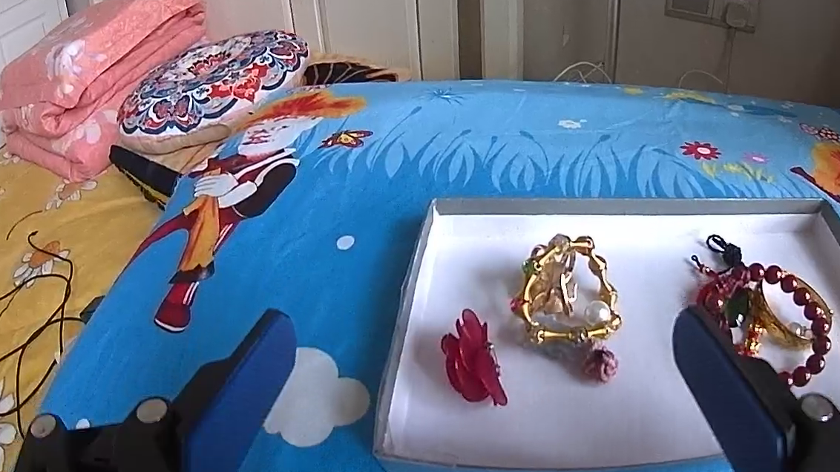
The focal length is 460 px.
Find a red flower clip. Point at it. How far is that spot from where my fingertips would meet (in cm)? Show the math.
Where the fingertips would meet: pixel (483, 305), depth ≈ 13.1 cm
Red flower clip: pixel (473, 361), depth ≈ 19.1 cm
Ahead = object depth - fingertip depth = 19.1 - 13.1 = 6.0 cm
Right of the fingertips ≈ -0.5 cm
Down from the fingertips ≈ 4.3 cm
Total distance = √(ahead² + right² + down²) = √(6.0² + (-0.5)² + 4.3²) = 7.4 cm
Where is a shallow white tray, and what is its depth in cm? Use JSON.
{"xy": [642, 428], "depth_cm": 19.0}
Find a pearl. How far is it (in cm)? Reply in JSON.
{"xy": [597, 312], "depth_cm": 23.0}
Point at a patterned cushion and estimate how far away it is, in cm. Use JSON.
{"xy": [212, 83], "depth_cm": 61.3}
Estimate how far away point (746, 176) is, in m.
0.363
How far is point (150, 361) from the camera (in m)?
0.216
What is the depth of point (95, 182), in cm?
69.9
